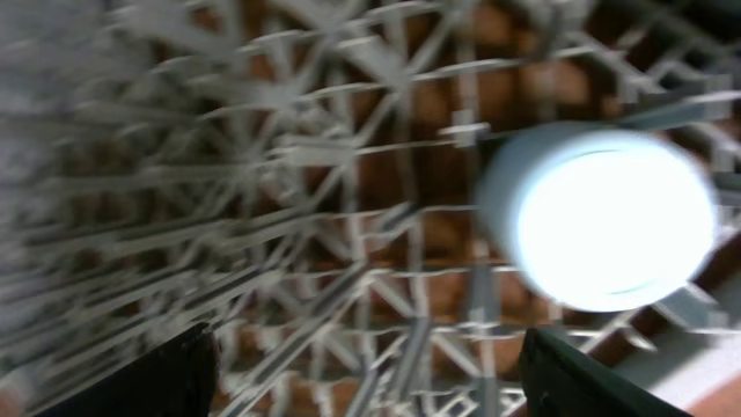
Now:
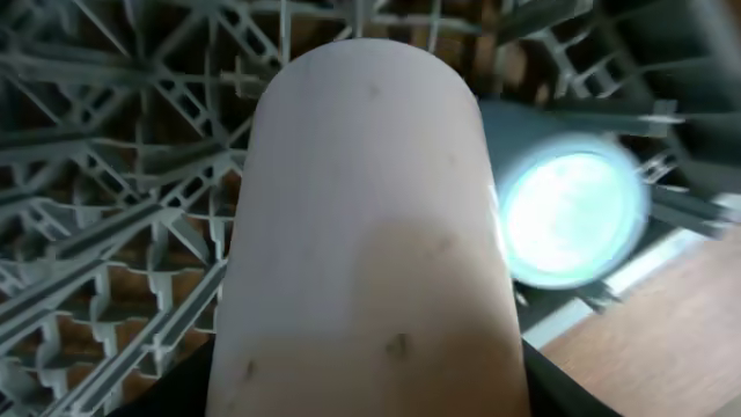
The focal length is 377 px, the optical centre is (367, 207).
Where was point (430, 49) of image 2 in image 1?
[471, 91]
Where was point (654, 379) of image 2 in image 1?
out of view
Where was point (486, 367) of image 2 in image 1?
on the gripper
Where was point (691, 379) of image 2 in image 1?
out of view
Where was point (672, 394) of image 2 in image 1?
out of view
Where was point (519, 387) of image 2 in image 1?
on the gripper
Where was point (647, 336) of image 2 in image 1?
out of view
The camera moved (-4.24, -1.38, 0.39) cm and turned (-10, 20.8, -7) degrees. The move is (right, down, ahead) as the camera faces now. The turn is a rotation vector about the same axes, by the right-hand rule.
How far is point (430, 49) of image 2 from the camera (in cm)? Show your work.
In image 1: (471, 91)
Lens distortion: small
Corrected for the turn = (471, 91) rotated by (10, -20.8, 7) degrees = (352, 26)
Shift in x = 352 - 430 = -78 px
Pixels from centre = 352 - 367 = -15 px
Depth = (focal length * move right - pixels from centre * move ahead) / shift = (377 * (-4.24) - (-15) * 0.39) / (-78) = (-1598.48 - (-5.85)) / (-78) = -1592.63 / (-78) = 20.4 cm
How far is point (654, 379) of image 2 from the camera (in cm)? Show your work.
In image 1: out of view, so can't triangulate
Estimated depth ≈ 29.9 cm
